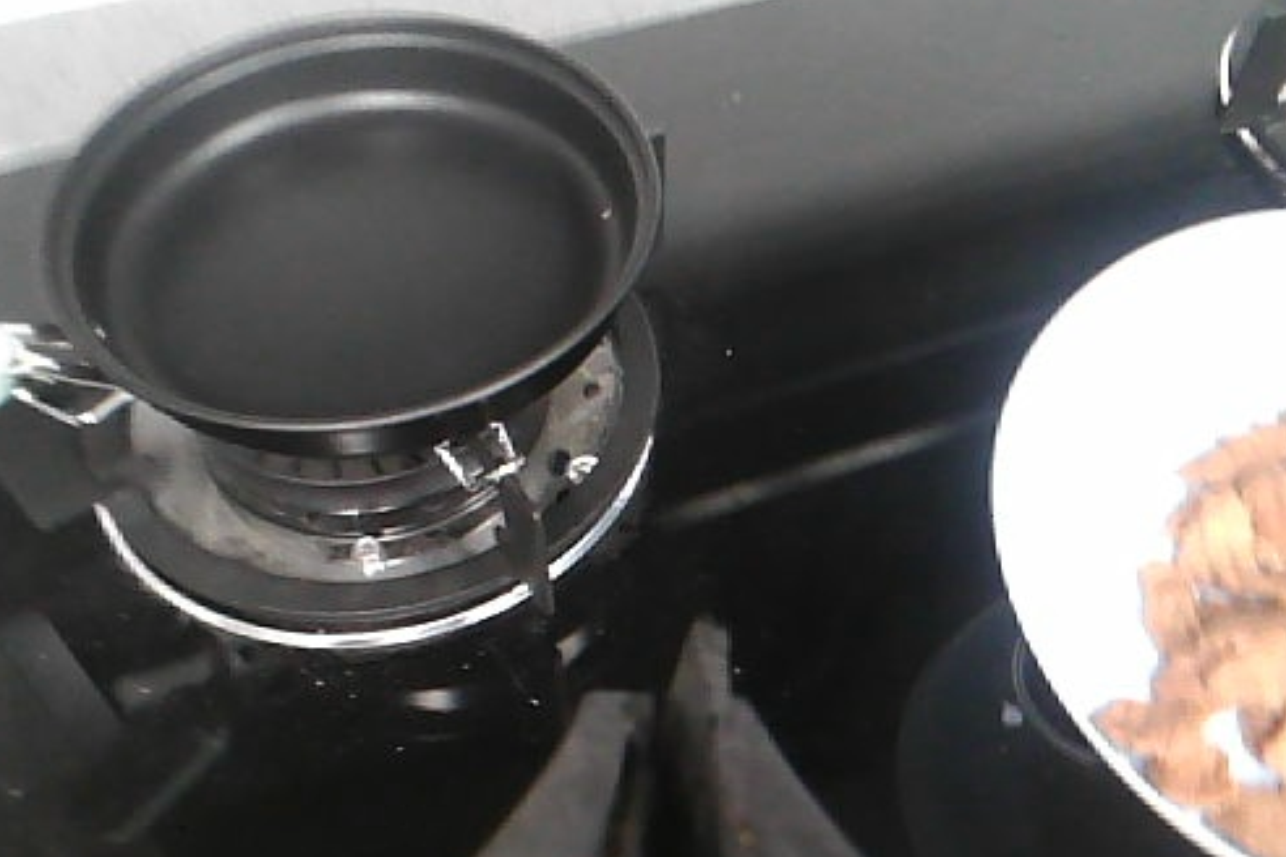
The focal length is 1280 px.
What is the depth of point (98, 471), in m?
0.372
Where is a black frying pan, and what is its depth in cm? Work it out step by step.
Pixel: (348, 239)
Endpoints: (51, 264), (660, 208)
Apparent span = √((660 - 51)² + (264 - 208)²) = 612 px
Actual span ≈ 16.4 cm
Distance = focal length · actual span / apparent span = 1280 · 16.4 / 612 = 34.3 cm
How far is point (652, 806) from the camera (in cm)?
10.8
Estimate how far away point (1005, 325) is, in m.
0.440
